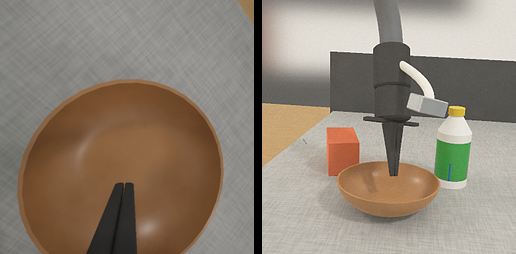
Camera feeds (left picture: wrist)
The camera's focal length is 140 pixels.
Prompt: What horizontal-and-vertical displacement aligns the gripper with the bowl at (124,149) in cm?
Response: left 0.6, up 0.4

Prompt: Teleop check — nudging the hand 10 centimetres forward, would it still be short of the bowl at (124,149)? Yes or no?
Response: No.

